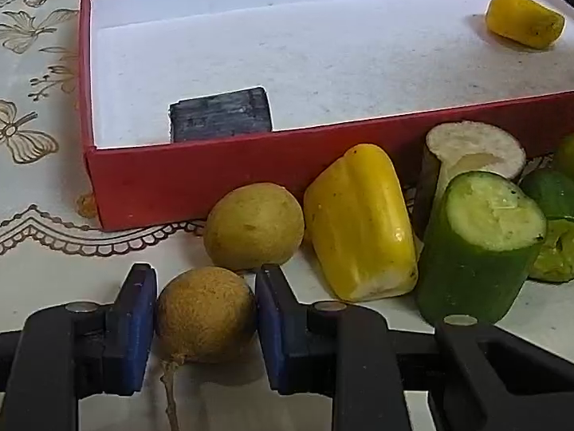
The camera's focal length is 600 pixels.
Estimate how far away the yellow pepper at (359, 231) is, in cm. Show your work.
True span ≈ 4.4 cm
Endpoints: (340, 158), (376, 297)
Apparent span = √((376 - 340)² + (297 - 158)²) = 144 px
Distance from the camera = focal length · true span / apparent span = 600 · 4.4 / 144 = 18.3 cm
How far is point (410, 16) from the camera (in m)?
0.34
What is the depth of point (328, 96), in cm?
26.8
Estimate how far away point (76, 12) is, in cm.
37.4
